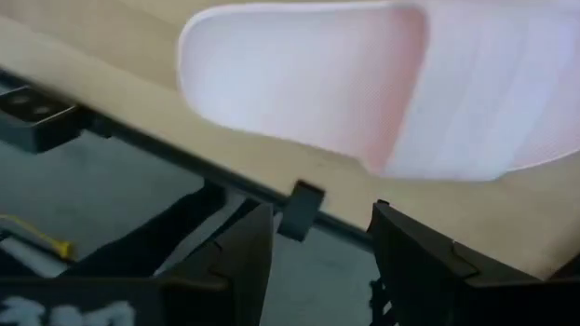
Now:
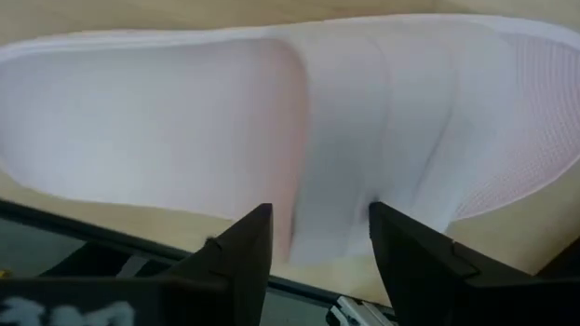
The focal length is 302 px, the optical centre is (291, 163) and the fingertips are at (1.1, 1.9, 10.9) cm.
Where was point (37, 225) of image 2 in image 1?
[171, 161]
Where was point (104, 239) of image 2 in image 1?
[217, 176]
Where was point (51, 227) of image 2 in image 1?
[181, 163]
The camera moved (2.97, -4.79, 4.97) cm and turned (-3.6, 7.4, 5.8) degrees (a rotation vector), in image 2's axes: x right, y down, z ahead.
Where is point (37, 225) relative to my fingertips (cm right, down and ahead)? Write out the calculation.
Same point in image 1: (171, 161)
Lens distortion: small
With the camera's turn undone = (171, 161) rotated by (3.6, -7.4, -5.8) degrees = (122, 156)
Shift in x = 122 - 37 = 85 px
Pixels from centre = 122 - 291 = -169 px
Depth = (focal length · move right - pixels from centre · move ahead) / shift = (302 · 2.97 - (-169) · 4.97) / 85 = (896.94 - (-839.93)) / 85 = 1736.87 / 85 = 20.4 cm
Right of the camera ≈ -17.4 cm
Down from the camera ≈ 4.3 cm
From the fingertips = (right, down, depth) - fingertips = (-17.4, 4.3, 20.4) - (1.1, 1.9, 10.9) = (-18.5, 2.4, 9.5) cm
Between the fingers? no
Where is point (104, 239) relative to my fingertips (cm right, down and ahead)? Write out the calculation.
Same point in image 1: (217, 176)
Lens distortion: small
With the camera's turn undone = (217, 176) rotated by (3.6, -7.4, -5.8) degrees = (175, 167)
Shift in y = 167 - 239 = -72 px
Pixels from centre = 167 - 163 = 4 px
Depth = (focal length · move down - pixels from centre · move ahead) / shift = (302 · (-4.79) - 4 · 4.97) / (-72) = (-1446.58 - 19.88) / (-72) = -1466.46 / (-72) = 20.4 cm
Right of the camera ≈ -12.8 cm
Down from the camera ≈ 5.2 cm
From the fingertips = (right, down, depth) - fingertips = (-12.8, 5.2, 20.4) - (1.1, 1.9, 10.9) = (-13.9, 3.3, 9.5) cm
Between the fingers? no
